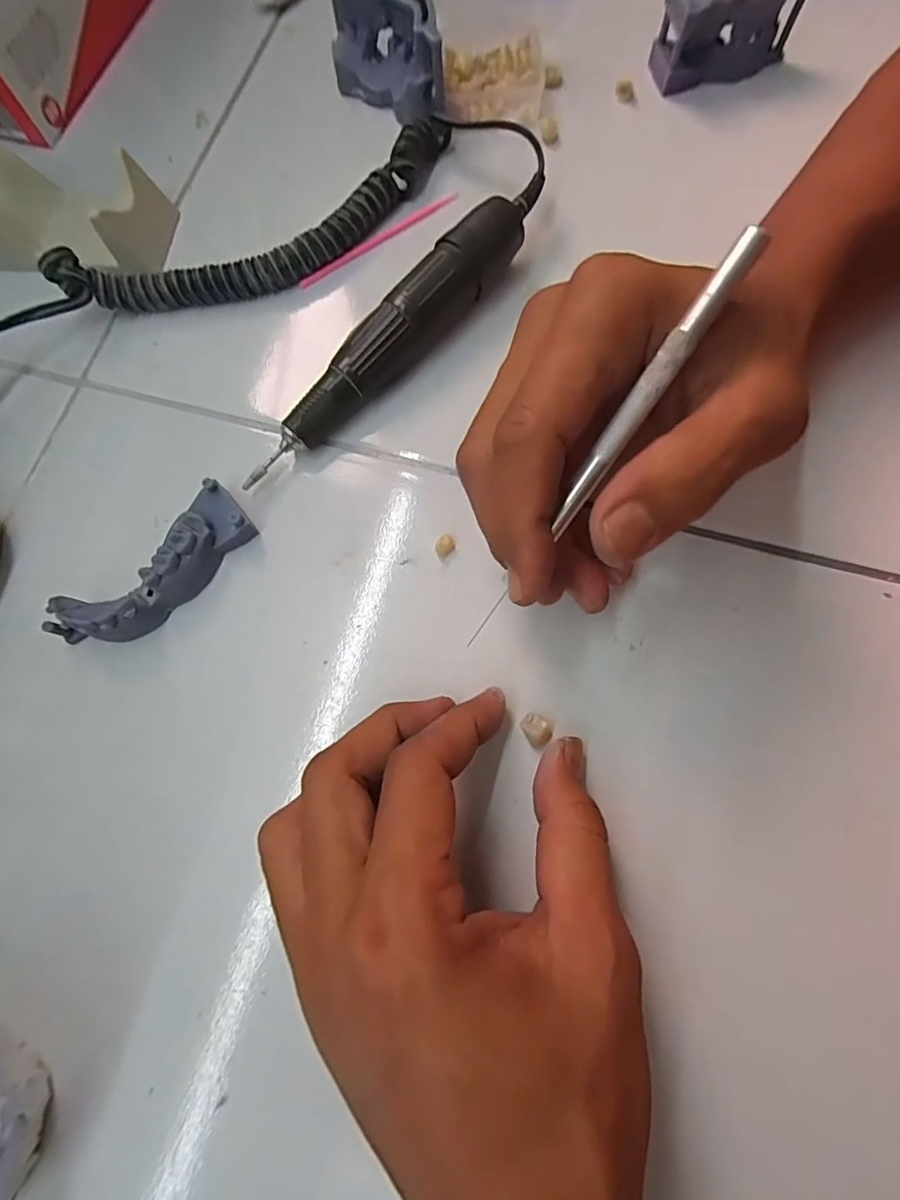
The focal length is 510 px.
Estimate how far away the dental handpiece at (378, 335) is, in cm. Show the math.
Edge pixels: (242, 486), (526, 204)
True size ≈ 17.9 cm
Size in pixels = √((526 - 242)² + (486 - 204)²) = 400 px
Distance from the camera = focal length · true size / size in pixels = 510 · 17.9 / 400 = 22.8 cm
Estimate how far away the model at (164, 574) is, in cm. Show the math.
Edge pixels: (66, 641), (241, 507)
True size ≈ 9.2 cm
Size in pixels = √((241 - 66)² + (641 - 507)²) = 220 px
Distance from the camera = focal length · true size / size in pixels = 510 · 9.2 / 220 = 21.3 cm
